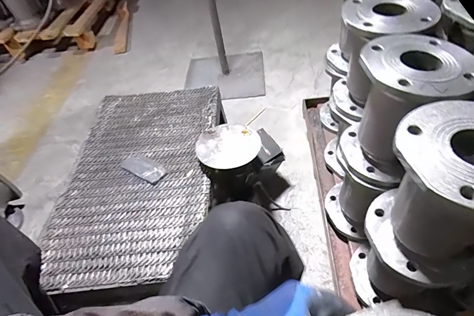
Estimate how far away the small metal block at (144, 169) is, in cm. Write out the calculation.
Opposite edges: (126, 159), (162, 178)
Real span ≈ 11.0 cm
Span in pixels = √((162 − 126)² + (178 − 159)²) = 41 px
Focal length ≈ 290 px
Distance from the camera = focal length × real span / span in pixels = 290 × 11.0 / 41 = 77.8 cm
